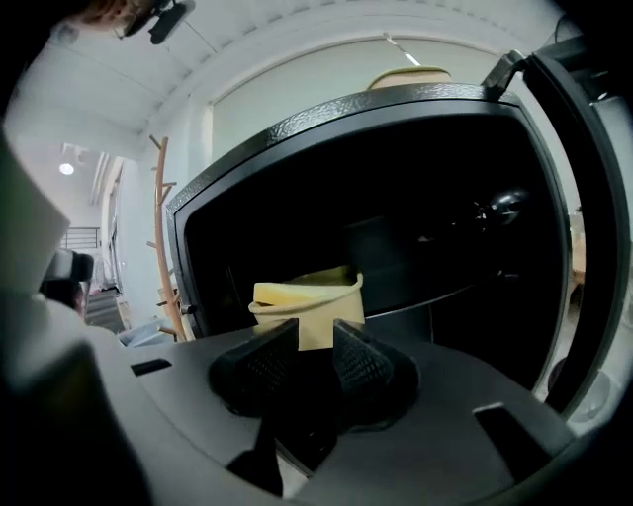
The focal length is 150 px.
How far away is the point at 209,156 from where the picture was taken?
2.895 feet

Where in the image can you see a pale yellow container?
(316, 326)

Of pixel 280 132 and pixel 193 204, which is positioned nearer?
pixel 280 132

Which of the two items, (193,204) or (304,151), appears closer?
(304,151)

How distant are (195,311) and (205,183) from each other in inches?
4.43

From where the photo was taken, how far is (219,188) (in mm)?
95

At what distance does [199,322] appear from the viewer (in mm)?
108

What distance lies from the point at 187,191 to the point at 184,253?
56mm

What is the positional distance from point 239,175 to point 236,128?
125.2cm

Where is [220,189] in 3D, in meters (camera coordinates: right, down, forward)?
(-0.072, -0.045, 0.095)

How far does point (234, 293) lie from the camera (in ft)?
0.462

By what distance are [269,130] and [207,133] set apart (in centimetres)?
145.9

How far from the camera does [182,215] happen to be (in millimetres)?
106

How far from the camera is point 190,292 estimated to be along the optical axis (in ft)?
0.352

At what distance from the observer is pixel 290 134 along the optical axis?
81 millimetres

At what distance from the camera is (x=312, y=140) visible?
0.257ft

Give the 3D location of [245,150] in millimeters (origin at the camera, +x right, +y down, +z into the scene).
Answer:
(-50, -69, 88)
